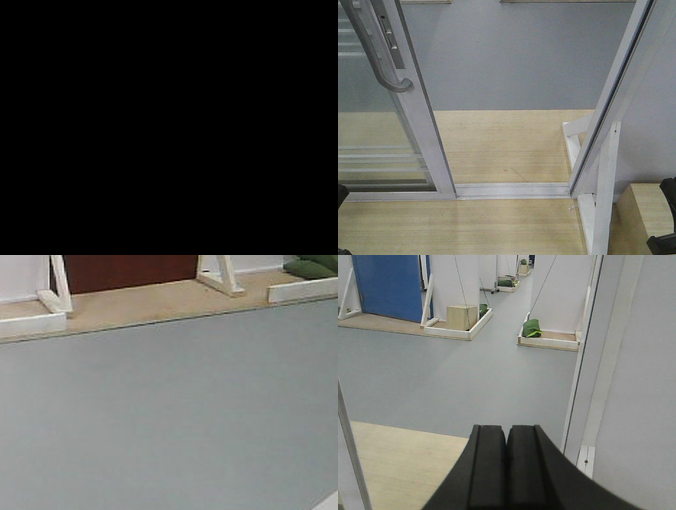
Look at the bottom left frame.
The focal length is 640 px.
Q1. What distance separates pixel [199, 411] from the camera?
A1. The depth is 2.23m.

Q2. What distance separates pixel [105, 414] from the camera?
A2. The depth is 2.16m.

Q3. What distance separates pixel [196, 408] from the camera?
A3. The depth is 2.25m.

